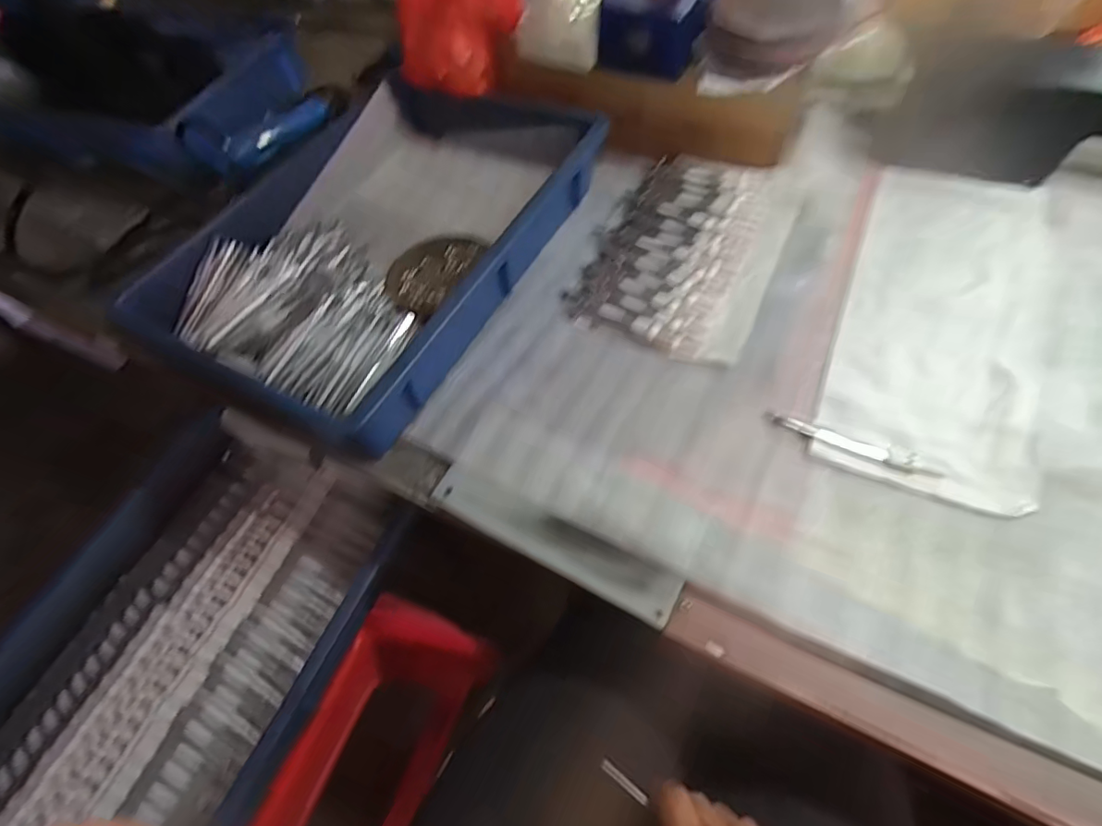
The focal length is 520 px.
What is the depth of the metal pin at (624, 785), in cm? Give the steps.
Opposite edges: (601, 761), (649, 805)
True span ≈ 4.7 cm
Span in the image = √((649 - 601)² + (805 - 761)²) = 65 px
Distance from the camera = focal length · true span / span in the image = 520 · 4.7 / 65 = 37.6 cm
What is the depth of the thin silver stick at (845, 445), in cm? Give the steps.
Opposite edges: (771, 422), (943, 473)
True span ≈ 14.0 cm
Span in the image = √((943 - 771)² + (473 - 422)²) = 179 px
Distance from the camera = focal length · true span / span in the image = 520 · 14.0 / 179 = 40.7 cm
